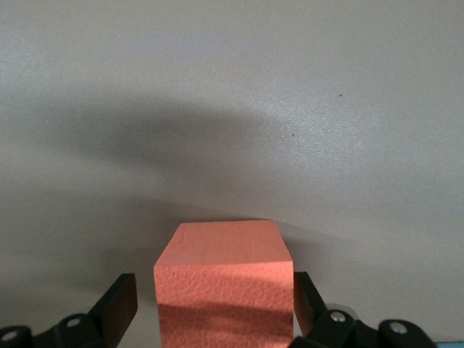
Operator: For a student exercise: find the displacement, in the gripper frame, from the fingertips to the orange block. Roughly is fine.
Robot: The displacement from the fingertips to the orange block in the end-effector frame is 1cm right, 2cm up and 4cm back.
